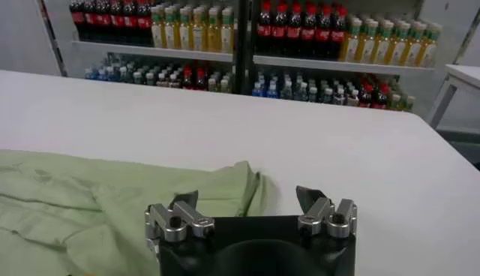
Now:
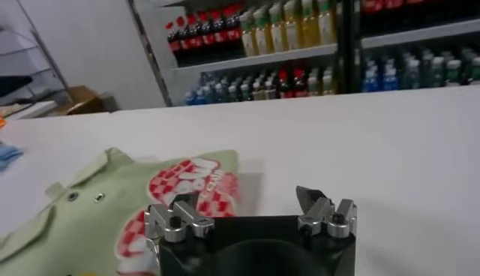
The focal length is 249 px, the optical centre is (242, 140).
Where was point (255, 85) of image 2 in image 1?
[160, 76]
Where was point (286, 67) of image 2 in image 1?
[191, 65]
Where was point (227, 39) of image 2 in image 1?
[137, 25]
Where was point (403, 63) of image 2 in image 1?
[283, 82]
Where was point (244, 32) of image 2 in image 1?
[154, 23]
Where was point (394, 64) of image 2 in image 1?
[276, 82]
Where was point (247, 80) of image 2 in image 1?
[154, 70]
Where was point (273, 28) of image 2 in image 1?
[182, 26]
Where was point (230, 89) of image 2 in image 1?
[135, 75]
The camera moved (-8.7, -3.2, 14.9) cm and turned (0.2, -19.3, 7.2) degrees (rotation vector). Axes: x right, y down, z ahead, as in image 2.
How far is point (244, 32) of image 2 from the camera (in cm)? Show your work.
Same point in image 1: (154, 23)
Lens distortion: small
Without the rotation = (154, 23) rotated by (-0.2, 19.3, -7.2) degrees = (228, 38)
Disparity in x = 228 - 244 = -16 px
Pixels from centre = 228 - 242 = -14 px
Depth = (focal length * move right - pixels from centre * move ahead) / disparity = (249 * (-8.7) - (-14) * 14.9) / (-16) = (-2166.3 - (-208.6)) / (-16) = -1957.7 / (-16) = 122.4 cm
